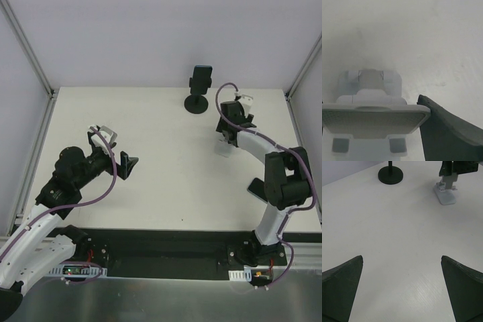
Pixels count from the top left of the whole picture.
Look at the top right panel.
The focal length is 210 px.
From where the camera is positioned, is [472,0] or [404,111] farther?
[472,0]

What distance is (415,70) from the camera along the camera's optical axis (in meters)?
0.230

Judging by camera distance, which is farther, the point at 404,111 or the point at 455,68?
the point at 455,68

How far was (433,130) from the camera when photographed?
0.112 m

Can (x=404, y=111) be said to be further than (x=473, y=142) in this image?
Yes

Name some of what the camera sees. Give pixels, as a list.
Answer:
- small silver folded stand (371,119)

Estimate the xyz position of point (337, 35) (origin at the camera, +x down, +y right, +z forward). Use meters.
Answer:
(-0.049, -0.070, 0.219)

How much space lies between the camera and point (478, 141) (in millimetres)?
74

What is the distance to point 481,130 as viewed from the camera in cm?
9.2

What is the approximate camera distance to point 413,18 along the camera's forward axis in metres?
0.231

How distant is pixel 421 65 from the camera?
231 mm

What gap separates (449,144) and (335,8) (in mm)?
190

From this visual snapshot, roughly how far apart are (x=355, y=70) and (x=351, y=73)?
1.2cm

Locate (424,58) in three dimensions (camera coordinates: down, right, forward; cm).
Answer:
(-2.3, 2.3, 23.2)

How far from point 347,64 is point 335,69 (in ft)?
0.045

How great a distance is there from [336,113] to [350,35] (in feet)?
0.434

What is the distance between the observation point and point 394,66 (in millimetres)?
227

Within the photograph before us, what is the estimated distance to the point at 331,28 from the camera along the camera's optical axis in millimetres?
218
